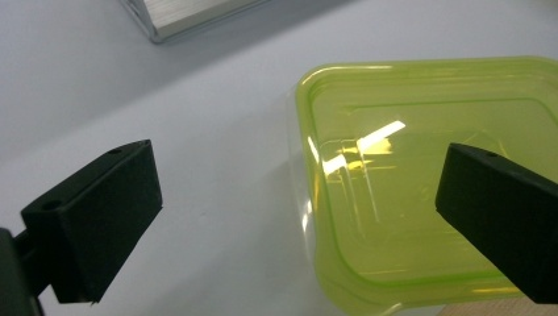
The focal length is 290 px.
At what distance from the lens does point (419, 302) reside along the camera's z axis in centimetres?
11.4

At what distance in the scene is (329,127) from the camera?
0.610 ft

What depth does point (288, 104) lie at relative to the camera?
0.20 metres

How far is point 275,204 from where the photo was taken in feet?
0.53

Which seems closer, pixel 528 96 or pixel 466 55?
pixel 528 96

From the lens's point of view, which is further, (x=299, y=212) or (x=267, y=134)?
(x=267, y=134)

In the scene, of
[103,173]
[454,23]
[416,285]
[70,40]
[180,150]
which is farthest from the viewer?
[454,23]

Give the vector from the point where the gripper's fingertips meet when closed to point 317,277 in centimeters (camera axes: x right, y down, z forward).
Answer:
(0.9, 5.7, 3.0)

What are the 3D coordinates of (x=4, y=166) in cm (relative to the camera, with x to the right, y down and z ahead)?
(-16.2, 0.5, 16.8)

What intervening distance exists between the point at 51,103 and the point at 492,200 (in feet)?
0.81

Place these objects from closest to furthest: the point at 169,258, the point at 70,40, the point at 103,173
the point at 103,173 → the point at 169,258 → the point at 70,40

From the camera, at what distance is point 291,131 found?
18.7cm

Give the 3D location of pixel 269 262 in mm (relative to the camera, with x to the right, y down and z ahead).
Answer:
(-5, 53, 146)

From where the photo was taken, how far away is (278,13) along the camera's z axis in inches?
9.76

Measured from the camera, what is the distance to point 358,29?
0.24 metres

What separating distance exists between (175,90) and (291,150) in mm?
94

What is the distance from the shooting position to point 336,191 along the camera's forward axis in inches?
6.42

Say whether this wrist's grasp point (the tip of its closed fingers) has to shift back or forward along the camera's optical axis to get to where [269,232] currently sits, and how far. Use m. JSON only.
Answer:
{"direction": "forward", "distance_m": 0.042}

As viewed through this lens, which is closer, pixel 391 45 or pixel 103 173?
pixel 103 173

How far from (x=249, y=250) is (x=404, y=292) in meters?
0.07

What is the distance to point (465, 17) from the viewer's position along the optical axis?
0.832 feet

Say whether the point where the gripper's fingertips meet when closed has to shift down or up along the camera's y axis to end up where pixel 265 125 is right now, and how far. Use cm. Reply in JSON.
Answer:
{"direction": "up", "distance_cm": 2.3}

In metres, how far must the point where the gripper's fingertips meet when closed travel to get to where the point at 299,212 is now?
0.06

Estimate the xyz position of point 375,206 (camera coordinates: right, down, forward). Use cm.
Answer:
(5.4, 2.7, 15.9)

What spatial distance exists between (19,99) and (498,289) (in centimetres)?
29.2

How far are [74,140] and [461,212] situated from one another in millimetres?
207
